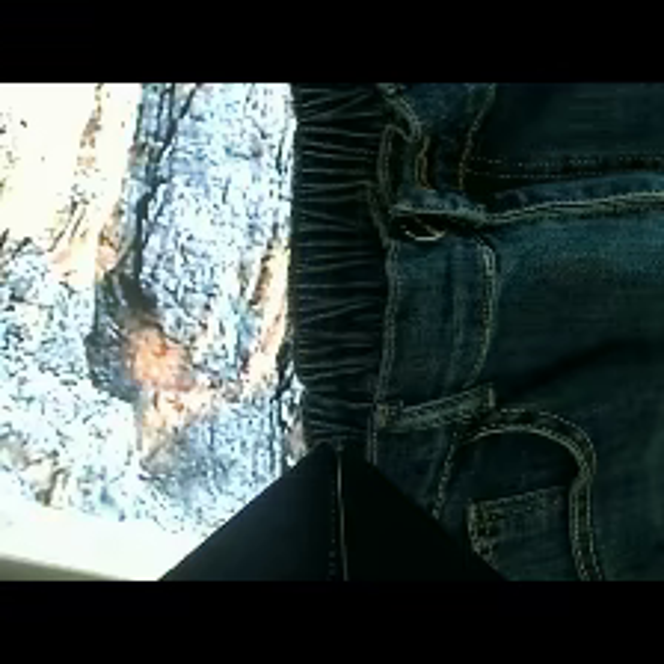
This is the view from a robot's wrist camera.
Query: Compute the norm of the vector from the surface at <540, 366> to the surface at <520, 452>.
Result: 3.5 centimetres
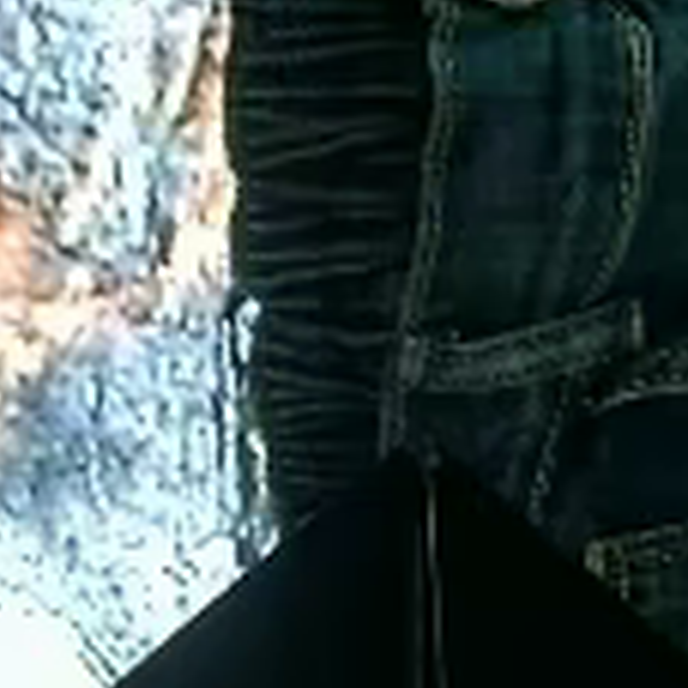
Query: Compute the norm of the vector from the surface at <522, 353> to the surface at <582, 123>.
Result: 4.5 centimetres
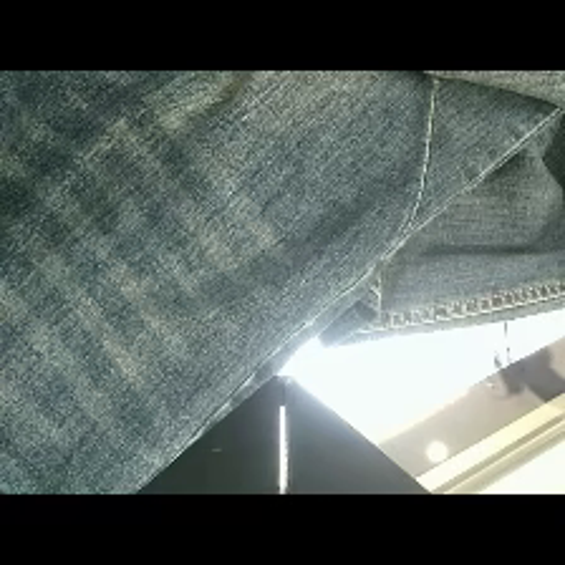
Query: Compute the norm of the vector from the surface at <200, 238> to the surface at <172, 150>.
Result: 4.2 centimetres
